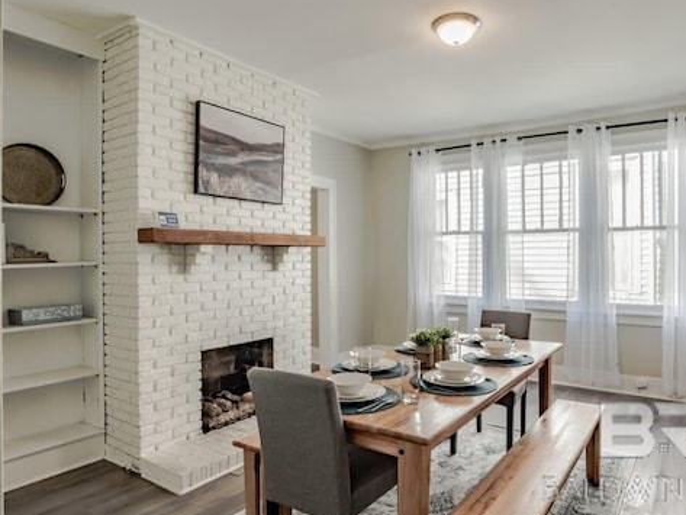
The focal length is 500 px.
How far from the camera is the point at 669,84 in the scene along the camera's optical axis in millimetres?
3897

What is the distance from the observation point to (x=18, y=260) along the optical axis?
306 cm

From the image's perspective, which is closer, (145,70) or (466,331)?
(145,70)

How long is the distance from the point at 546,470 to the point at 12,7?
362 cm

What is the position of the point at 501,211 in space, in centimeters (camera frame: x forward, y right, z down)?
(512, 165, -48)

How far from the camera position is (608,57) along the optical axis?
134 inches

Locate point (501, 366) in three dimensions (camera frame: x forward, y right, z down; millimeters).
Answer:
(2626, 844, 579)

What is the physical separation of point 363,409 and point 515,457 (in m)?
0.76

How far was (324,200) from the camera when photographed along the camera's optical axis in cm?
563

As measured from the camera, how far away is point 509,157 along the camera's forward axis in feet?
16.7

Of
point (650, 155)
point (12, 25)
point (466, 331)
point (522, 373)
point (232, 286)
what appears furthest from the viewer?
point (466, 331)

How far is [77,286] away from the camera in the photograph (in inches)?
137

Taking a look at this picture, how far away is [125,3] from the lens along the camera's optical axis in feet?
9.55

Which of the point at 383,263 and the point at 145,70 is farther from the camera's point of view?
the point at 383,263

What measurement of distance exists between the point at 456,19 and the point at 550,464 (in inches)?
93.9

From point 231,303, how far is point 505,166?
3.14 m

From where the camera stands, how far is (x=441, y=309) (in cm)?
557

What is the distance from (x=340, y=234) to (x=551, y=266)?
230cm

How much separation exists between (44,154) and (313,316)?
144 inches

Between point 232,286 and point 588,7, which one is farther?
point 232,286

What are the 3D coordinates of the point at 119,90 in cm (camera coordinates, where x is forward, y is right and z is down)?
(324, -137, -103)

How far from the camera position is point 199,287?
3456 millimetres

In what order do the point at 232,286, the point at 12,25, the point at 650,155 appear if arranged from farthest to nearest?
the point at 650,155
the point at 232,286
the point at 12,25
